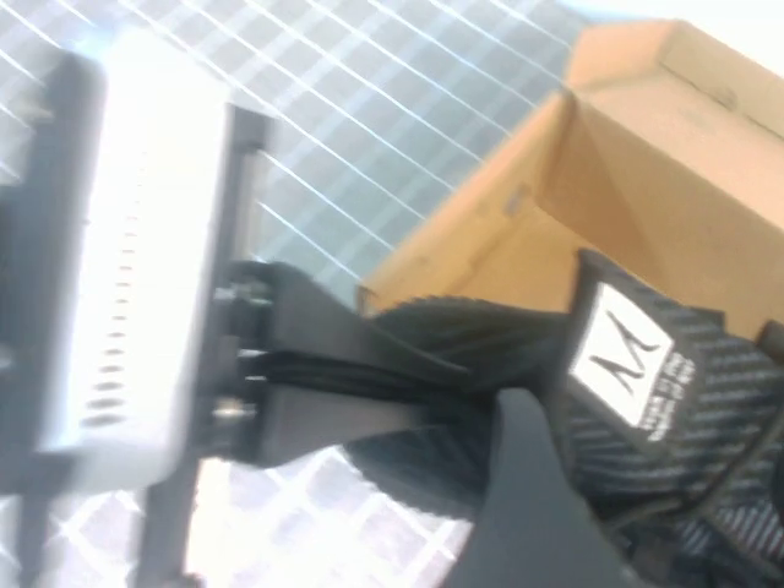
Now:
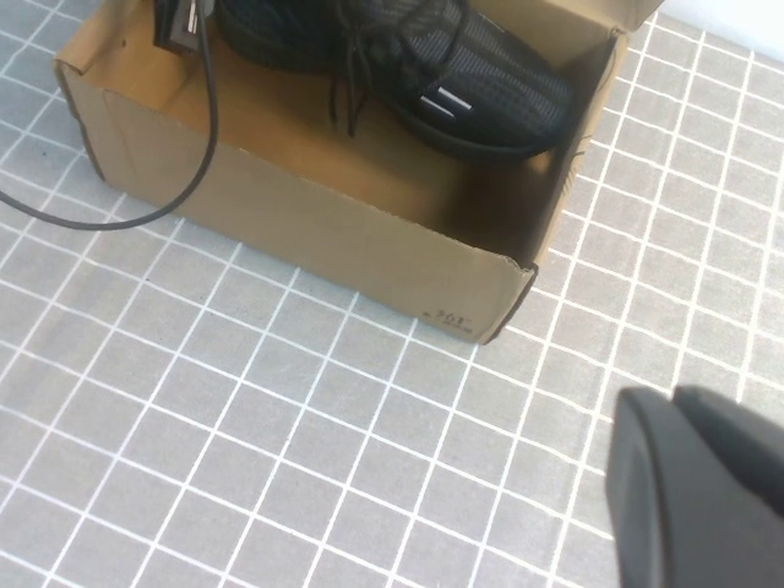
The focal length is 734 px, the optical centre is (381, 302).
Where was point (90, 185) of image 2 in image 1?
hidden
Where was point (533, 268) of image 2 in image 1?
out of view
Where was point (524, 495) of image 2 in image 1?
out of view
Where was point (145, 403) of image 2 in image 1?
out of view
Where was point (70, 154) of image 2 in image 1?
hidden
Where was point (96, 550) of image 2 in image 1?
out of view
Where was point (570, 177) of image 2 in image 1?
out of view
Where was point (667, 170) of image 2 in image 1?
out of view
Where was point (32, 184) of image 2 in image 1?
hidden
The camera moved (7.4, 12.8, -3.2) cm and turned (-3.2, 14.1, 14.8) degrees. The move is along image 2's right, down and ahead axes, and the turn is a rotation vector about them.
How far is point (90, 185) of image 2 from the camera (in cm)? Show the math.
Same point in image 1: hidden, so can't triangulate
Depth by eye: about 56.1 cm
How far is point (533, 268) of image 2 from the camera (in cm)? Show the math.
Same point in image 1: out of view, so can't triangulate
Depth by eye: about 43.5 cm
